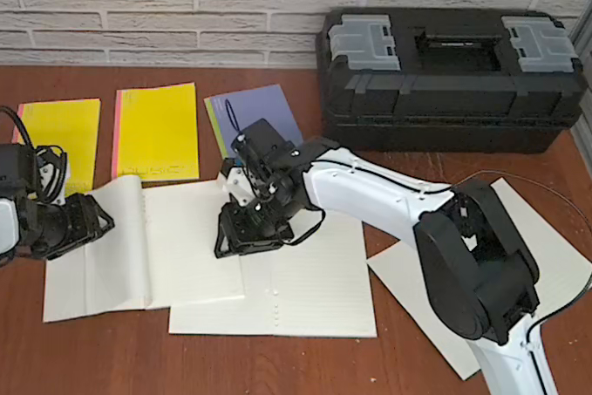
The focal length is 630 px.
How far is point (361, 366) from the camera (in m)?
0.877
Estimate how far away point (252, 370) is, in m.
0.874
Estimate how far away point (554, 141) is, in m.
1.090
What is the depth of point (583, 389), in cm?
86.3
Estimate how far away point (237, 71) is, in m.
1.243
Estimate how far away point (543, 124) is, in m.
1.024
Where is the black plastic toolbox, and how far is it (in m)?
(392, 79), 0.987 m
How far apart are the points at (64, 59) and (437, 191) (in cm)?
86.4
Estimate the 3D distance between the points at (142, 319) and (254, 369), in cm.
17.5
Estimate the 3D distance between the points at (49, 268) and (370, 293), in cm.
48.2
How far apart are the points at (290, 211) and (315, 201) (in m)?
0.105
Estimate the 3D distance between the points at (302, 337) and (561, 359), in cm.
36.2
